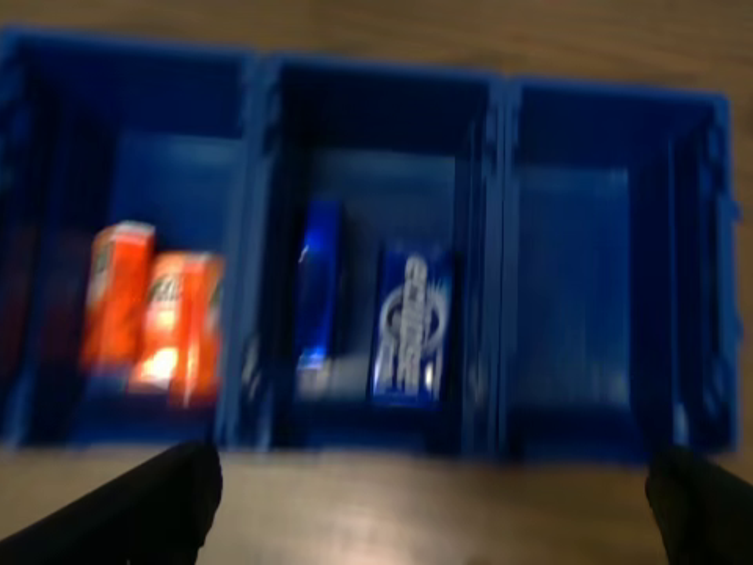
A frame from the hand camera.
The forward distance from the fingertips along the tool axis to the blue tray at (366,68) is 153 mm.
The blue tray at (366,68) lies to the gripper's left.
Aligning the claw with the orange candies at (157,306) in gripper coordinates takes 136 mm left and 49 mm down.
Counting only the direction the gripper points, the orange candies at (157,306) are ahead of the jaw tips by 132 mm.
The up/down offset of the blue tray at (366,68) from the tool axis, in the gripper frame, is 53 mm up.
